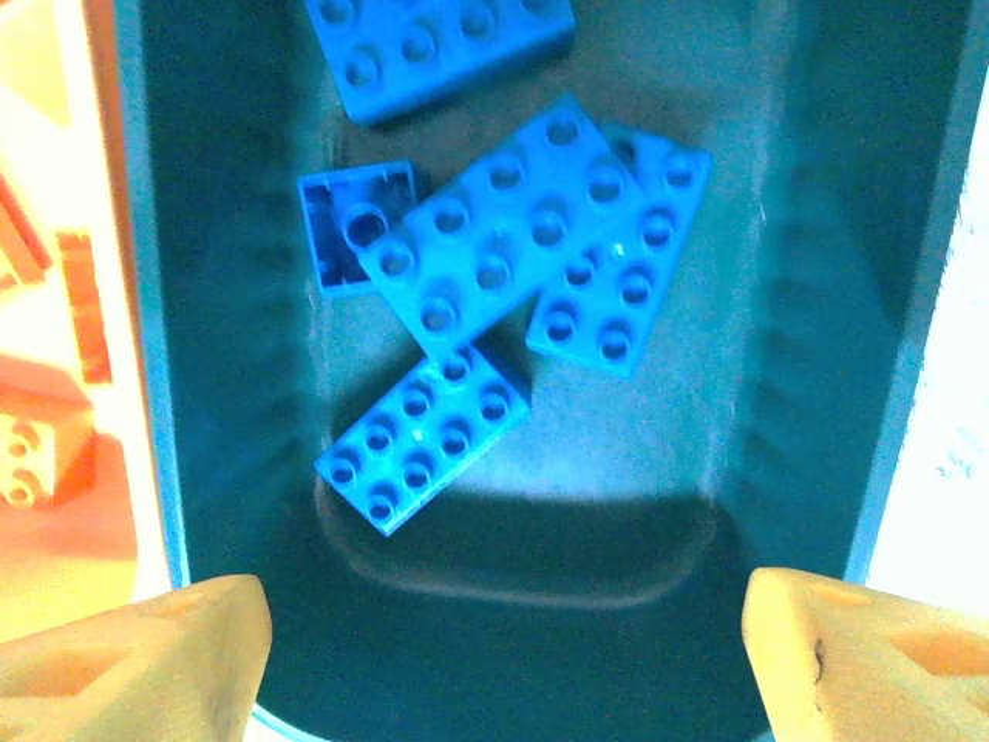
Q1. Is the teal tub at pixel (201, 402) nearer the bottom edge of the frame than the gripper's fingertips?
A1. no

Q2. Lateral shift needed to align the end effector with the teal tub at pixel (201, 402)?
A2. 7 centimetres to the left

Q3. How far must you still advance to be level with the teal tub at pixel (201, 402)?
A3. 6 centimetres

